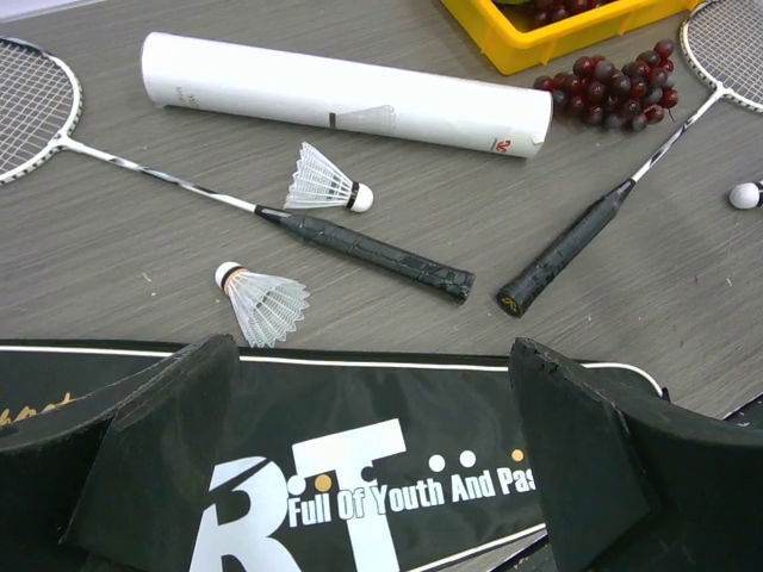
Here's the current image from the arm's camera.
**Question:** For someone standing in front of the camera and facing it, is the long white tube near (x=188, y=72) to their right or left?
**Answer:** right

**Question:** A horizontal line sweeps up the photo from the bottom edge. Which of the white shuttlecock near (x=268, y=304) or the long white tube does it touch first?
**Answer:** the white shuttlecock

